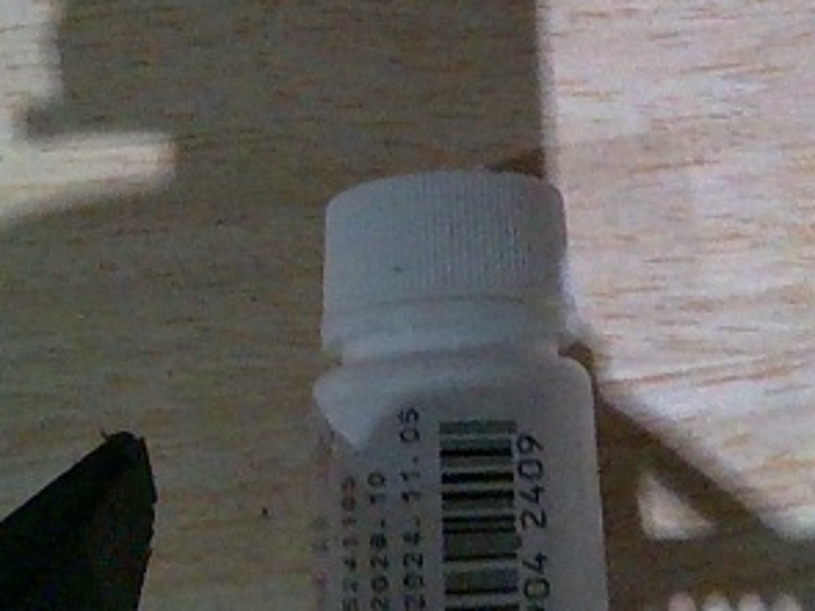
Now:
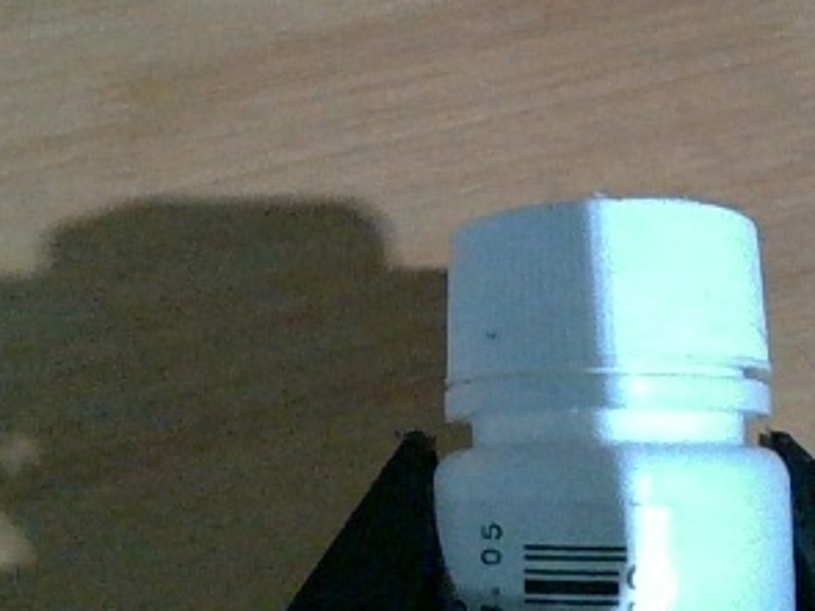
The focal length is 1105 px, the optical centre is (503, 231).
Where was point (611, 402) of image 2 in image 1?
moved
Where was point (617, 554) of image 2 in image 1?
moved
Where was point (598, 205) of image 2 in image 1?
moved
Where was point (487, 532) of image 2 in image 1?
moved
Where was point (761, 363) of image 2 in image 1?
moved
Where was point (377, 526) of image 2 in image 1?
on the gripper
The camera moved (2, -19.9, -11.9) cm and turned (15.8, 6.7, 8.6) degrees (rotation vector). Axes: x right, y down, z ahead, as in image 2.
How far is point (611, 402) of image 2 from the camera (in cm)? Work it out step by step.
Same point in image 1: it moved, so can't triangulate
Estimated depth: about 8.1 cm
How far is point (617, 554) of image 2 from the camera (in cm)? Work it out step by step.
Same point in image 1: it moved, so can't triangulate
Estimated depth: about 7.6 cm
